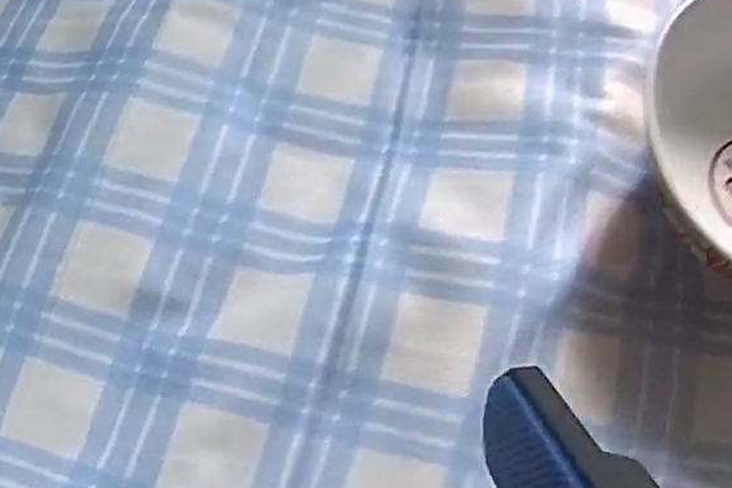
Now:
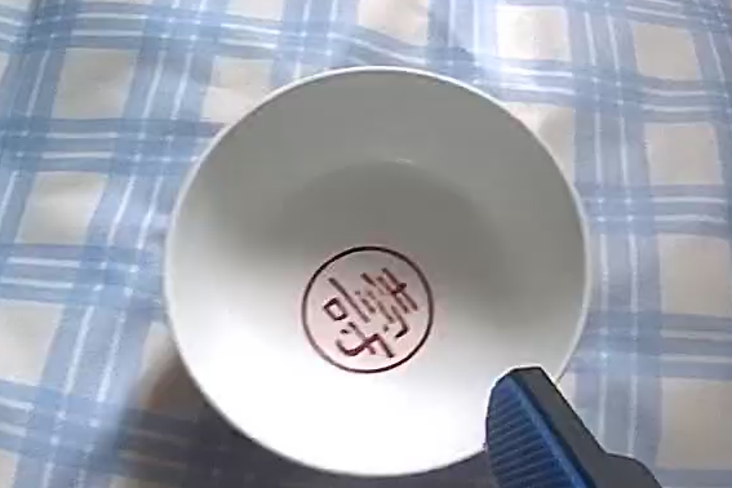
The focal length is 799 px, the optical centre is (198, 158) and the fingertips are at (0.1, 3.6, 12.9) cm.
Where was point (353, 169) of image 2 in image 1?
out of view
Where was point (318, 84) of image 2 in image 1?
out of view
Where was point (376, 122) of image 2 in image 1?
out of view
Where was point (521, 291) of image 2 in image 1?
out of view
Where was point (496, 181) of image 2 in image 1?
out of view
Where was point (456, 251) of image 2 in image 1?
out of view
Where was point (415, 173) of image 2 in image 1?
out of view
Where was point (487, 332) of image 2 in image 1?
out of view
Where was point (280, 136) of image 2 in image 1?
[696, 32]
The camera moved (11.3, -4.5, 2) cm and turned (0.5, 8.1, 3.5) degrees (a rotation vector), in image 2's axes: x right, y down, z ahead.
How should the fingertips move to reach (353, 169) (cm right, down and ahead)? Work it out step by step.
Match in image 1: out of view, so can't triangulate
Depth by eye: about 24.2 cm
Right of the camera = (x - centre x) * depth / focal length = (353 - 198) * 24.2 / 799 = 4.7 cm
Down from the camera = (y - centre y) * depth / focal length = (169 - 158) * 24.2 / 799 = 0.3 cm
From the fingertips = (right, down, depth) - fingertips = (4.7, 0.3, 24.2) - (0.1, 3.6, 12.9) = (4.6, -3.3, 11.3) cm
Between the fingers? no
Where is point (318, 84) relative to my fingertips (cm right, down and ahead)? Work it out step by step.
Match in image 1: out of view, so can't triangulate
Depth by eye: about 23.1 cm
Right of the camera = (x - centre x) * depth / focal length = (318 - 198) * 23.1 / 799 = 3.5 cm
Down from the camera = (y - centre y) * depth / focal length = (84 - 158) * 23.1 / 799 = -2.1 cm
From the fingertips = (right, down, depth) - fingertips = (3.5, -2.1, 23.1) - (0.1, 3.6, 12.9) = (3.4, -5.7, 10.2) cm
Between the fingers? no
